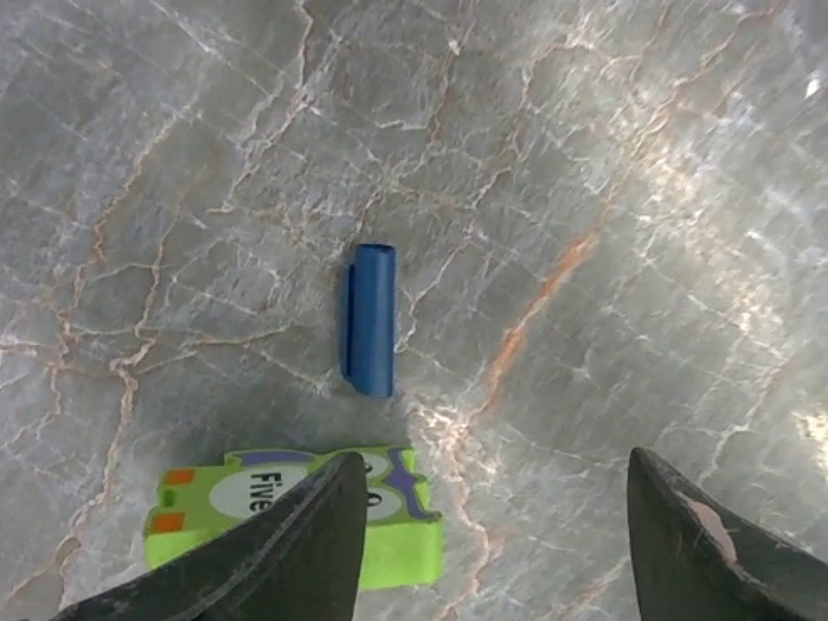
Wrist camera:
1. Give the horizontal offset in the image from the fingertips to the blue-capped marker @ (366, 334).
3.6 cm left.
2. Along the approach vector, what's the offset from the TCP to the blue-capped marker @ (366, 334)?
5.8 cm.
